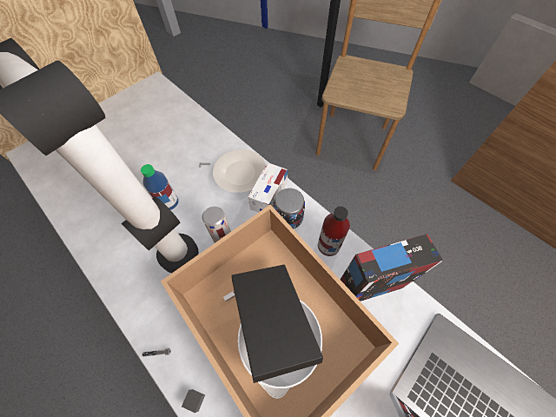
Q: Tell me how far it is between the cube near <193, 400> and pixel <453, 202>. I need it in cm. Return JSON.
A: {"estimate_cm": 175}
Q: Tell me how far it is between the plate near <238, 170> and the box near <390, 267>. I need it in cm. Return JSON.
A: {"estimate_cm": 54}
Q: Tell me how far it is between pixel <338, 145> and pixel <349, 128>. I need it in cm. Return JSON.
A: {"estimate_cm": 19}
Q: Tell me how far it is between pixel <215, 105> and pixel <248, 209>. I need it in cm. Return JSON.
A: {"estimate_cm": 161}
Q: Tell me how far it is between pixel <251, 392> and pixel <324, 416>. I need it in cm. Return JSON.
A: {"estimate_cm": 18}
